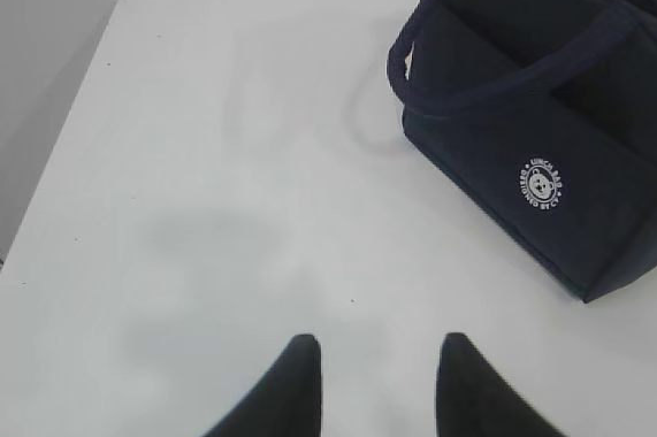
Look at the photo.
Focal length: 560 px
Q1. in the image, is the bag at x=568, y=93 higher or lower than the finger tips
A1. higher

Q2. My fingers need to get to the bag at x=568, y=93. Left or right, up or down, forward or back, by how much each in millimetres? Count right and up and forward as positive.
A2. +108, +30, +226

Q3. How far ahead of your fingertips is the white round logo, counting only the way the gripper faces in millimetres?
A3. 256

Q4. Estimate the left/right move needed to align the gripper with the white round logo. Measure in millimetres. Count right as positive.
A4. +108

